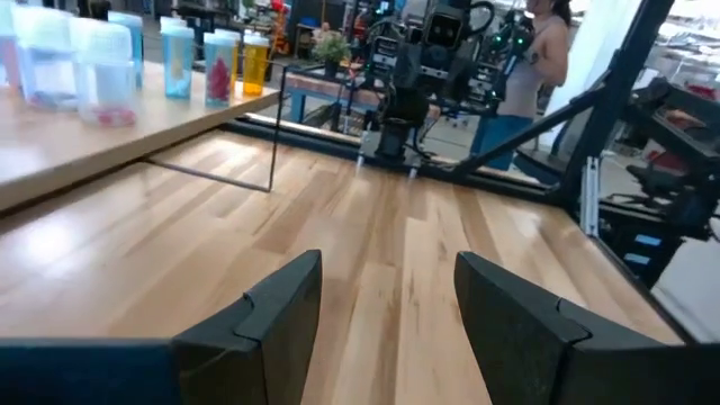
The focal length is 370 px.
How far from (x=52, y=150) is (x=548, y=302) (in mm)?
239

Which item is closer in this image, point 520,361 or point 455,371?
point 520,361

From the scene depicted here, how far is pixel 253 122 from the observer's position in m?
0.793

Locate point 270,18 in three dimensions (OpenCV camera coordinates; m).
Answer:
(-1.286, -2.618, 5.073)

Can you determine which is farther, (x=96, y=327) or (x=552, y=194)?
(x=552, y=194)

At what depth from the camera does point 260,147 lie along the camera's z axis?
27.70 inches

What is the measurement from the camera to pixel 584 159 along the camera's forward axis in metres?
0.678

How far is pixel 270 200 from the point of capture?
0.513 m

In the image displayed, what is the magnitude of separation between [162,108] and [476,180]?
1.919 feet

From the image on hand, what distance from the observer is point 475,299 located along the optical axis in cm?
9.2

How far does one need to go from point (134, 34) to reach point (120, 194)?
20.5 centimetres

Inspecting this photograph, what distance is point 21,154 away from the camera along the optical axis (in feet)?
0.592

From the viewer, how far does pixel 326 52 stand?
1.909 metres

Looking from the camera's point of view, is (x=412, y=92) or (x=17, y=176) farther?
(x=412, y=92)

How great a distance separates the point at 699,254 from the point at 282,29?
5157 millimetres

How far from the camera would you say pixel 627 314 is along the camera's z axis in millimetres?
425

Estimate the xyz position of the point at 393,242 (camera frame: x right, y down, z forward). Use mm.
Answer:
(40, 48, 473)
